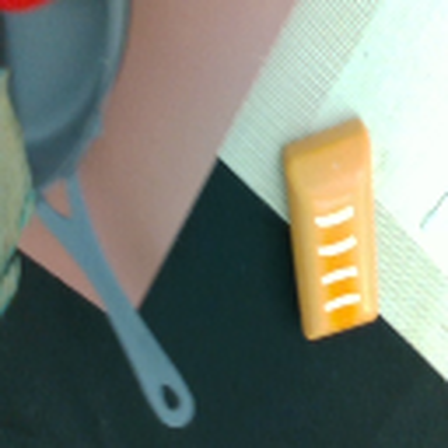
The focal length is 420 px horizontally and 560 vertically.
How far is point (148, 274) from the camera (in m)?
0.255
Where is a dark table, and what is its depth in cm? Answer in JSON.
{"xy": [264, 376], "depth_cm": 31.5}
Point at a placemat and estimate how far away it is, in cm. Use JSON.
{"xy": [376, 89], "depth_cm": 25.4}
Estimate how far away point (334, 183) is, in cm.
24.4
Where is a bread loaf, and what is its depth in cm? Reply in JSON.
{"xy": [334, 229], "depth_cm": 25.0}
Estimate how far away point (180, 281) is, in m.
0.286
